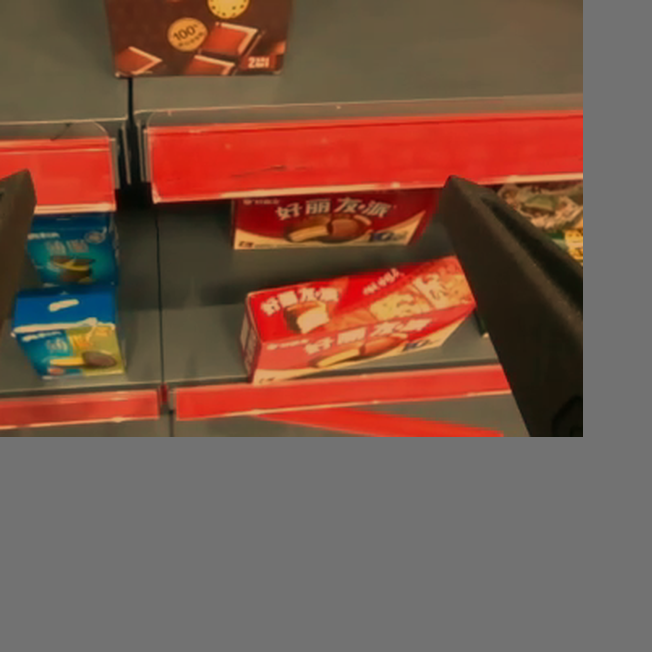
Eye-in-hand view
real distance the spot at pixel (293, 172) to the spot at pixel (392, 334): 0.356 m
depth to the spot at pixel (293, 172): 0.315 m
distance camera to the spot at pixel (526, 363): 0.101 m
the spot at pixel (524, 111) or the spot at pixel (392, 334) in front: The spot at pixel (524, 111)
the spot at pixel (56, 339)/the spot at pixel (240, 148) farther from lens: The spot at pixel (56, 339)
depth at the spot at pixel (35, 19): 0.302 m
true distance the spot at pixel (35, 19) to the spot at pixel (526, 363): 0.319 m
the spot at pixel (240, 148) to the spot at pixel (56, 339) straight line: 0.333 m
